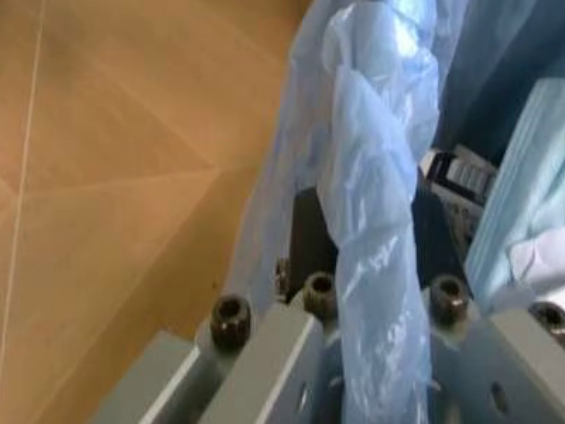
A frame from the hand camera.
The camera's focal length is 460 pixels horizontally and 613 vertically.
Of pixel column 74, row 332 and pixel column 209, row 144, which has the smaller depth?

That would be pixel column 74, row 332.

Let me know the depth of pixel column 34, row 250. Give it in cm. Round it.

It's about 46 cm away.

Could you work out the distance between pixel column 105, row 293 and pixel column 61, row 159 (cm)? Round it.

About 13 cm.

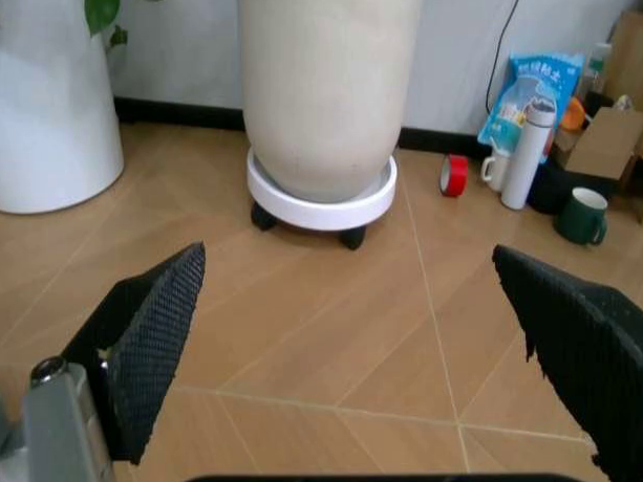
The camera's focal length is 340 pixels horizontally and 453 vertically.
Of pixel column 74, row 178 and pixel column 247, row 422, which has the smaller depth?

That would be pixel column 247, row 422.

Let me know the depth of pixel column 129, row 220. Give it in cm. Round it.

It's about 85 cm away.

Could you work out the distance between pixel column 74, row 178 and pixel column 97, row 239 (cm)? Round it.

About 16 cm.

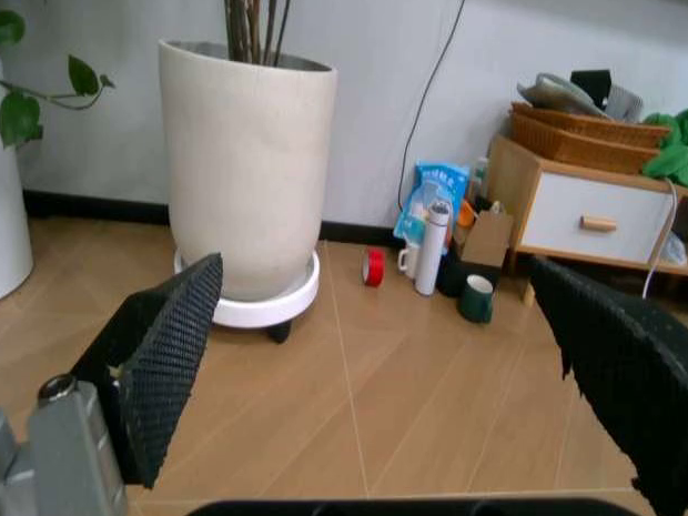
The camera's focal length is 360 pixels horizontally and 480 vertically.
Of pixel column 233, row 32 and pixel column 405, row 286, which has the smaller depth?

That would be pixel column 233, row 32.

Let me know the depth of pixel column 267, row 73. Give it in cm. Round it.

It's about 67 cm away.

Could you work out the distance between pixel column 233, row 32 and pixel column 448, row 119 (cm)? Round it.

About 82 cm.

